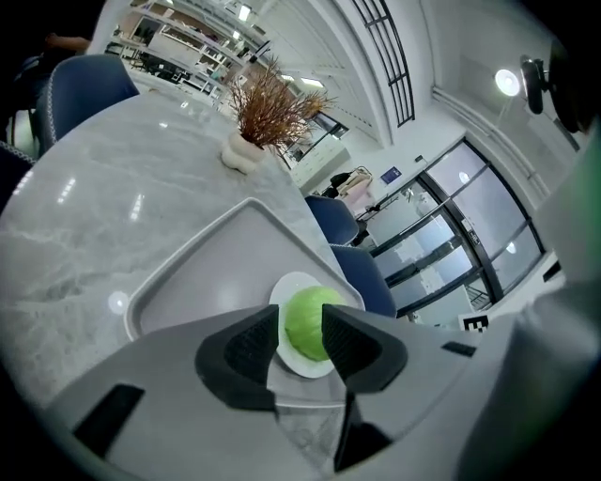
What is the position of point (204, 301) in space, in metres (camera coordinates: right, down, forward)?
(-0.133, 0.085, 0.164)

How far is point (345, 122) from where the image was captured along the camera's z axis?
3877 mm

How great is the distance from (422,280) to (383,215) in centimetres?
174.7

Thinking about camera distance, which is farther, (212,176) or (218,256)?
(212,176)

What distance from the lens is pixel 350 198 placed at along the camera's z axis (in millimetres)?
3069

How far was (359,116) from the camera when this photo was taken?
123.92 inches

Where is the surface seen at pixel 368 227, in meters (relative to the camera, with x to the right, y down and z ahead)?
(1.673, -0.294, 3.329)

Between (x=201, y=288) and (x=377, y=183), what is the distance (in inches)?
145.03

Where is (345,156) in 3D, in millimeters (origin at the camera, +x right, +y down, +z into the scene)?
(1187, -2264, 3439)

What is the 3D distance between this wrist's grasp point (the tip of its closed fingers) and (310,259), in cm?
29.0

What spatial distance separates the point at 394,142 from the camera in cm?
280.0

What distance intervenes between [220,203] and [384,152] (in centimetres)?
416.3

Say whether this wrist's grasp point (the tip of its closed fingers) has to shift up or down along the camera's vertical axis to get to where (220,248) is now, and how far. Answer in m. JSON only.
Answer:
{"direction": "up", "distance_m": 0.038}

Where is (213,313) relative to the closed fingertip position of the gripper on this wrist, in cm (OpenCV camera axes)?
(-12.8, 4.8, 5.3)

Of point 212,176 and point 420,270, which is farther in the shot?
point 420,270

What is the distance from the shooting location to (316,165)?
143.05 inches

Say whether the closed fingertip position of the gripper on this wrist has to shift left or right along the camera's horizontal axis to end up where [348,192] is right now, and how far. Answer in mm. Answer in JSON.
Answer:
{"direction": "right", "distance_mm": 1021}

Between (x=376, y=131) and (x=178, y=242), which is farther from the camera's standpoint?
(x=376, y=131)

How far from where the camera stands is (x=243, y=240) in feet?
0.912

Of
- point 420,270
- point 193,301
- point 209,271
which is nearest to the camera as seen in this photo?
point 193,301

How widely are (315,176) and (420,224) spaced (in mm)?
2887

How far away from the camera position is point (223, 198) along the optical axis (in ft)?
1.007

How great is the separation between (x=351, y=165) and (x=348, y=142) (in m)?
0.916

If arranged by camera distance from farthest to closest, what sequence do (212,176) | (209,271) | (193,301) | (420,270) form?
(420,270) → (212,176) → (209,271) → (193,301)

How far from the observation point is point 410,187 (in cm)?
280.7

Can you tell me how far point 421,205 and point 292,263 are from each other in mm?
3711

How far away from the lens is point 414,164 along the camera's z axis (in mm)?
2562
